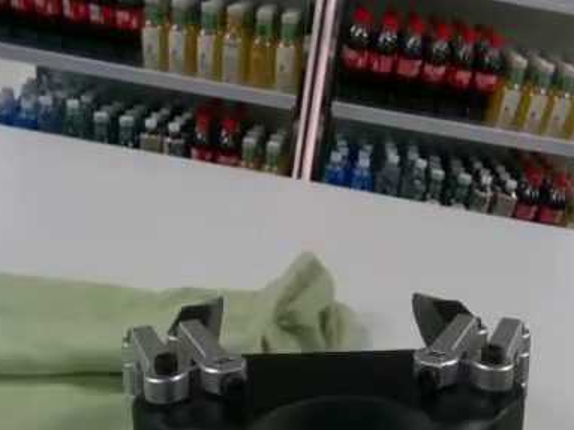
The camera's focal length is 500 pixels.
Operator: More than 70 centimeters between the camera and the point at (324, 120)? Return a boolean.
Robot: true
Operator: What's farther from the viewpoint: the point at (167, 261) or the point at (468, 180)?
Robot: the point at (468, 180)
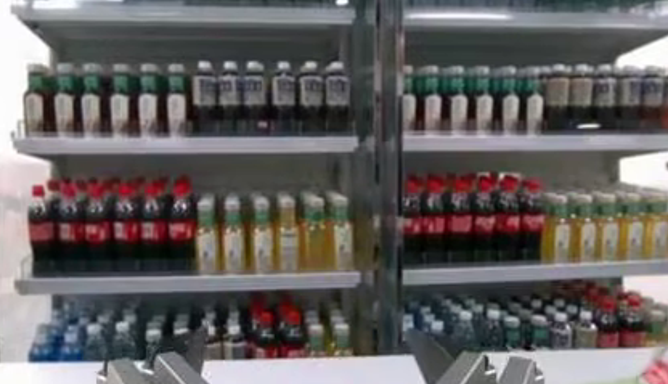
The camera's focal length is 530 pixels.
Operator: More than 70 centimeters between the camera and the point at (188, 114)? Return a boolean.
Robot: true
